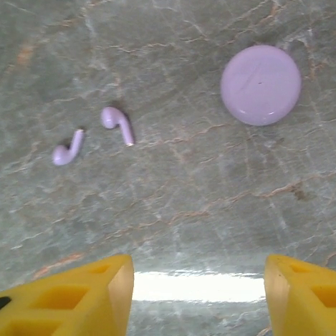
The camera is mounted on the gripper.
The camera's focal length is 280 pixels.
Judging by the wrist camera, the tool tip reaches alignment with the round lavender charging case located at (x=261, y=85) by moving up.
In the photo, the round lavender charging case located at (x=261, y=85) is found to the right of the gripper.
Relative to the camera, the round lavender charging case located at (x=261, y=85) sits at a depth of 7 inches.
